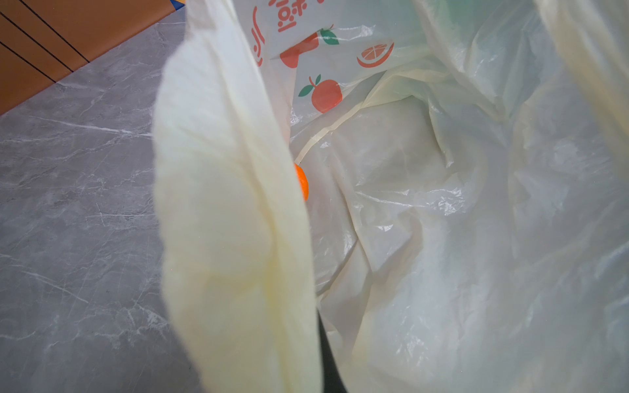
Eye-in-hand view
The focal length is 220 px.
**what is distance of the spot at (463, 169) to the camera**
25.8 cm

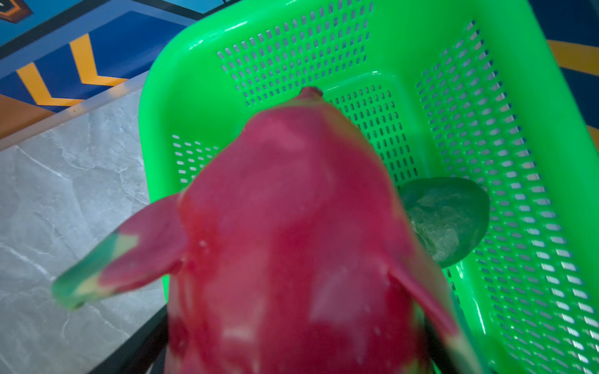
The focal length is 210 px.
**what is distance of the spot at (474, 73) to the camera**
14.9 cm

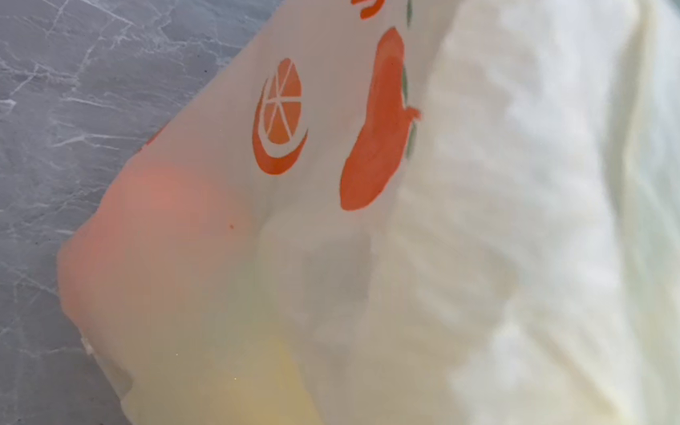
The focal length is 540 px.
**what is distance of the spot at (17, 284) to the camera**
27.3 cm

